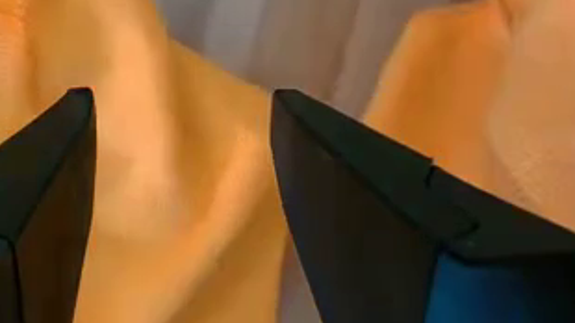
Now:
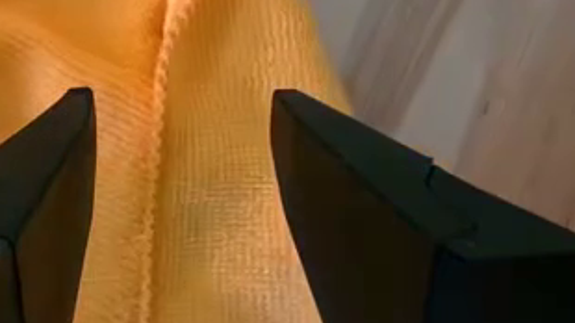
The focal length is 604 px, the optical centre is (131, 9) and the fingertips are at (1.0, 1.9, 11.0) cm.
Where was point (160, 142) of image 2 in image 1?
[31, 56]
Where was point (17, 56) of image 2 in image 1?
out of view
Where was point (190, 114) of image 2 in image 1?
[47, 34]
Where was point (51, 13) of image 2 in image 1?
out of view
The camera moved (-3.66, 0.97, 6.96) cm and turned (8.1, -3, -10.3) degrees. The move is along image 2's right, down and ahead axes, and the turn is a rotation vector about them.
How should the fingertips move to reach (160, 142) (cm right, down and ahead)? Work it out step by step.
Same point in image 1: (31, 56)
Lens distortion: small
Corrected for the turn = (31, 56) rotated by (-8.1, 3, 10.3) degrees = (47, 126)
Shift in x = 47 - 160 = -113 px
Pixels from centre = 47 - 131 = -84 px
Depth = (focal length * move right - pixels from centre * move ahead) / shift = (604 * (-3.66) - (-84) * 6.96) / (-113) = (-2210.64 - (-584.64)) / (-113) = -1626 / (-113) = 14.4 cm
Right of the camera = (x - centre x) * depth / focal length = (160 - 131) * 14.4 / 604 = 0.7 cm
Down from the camera = (y - centre y) * depth / focal length = (142 - 9) * 14.4 / 604 = 3.2 cm
Offset = (right, down, depth) - fingertips = (0.7, 3.2, 14.4) - (1.0, 1.9, 11.0) = (-0.3, 1.3, 3.4) cm
Between the fingers? no
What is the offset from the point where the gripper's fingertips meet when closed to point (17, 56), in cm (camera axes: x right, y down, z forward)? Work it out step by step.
Same point in image 1: out of view, so can't triangulate
Estimated depth ~ 14.6 cm
Right of the camera = (x - centre x) * depth / focal length = (17 - 131) * 14.6 / 604 = -2.8 cm
Down from the camera = (y - centre y) * depth / focal length = (56 - 9) * 14.6 / 604 = 1.1 cm
Offset = (right, down, depth) - fingertips = (-2.8, 1.1, 14.6) - (1.0, 1.9, 11.0) = (-3.8, -0.8, 3.6) cm
Between the fingers? no
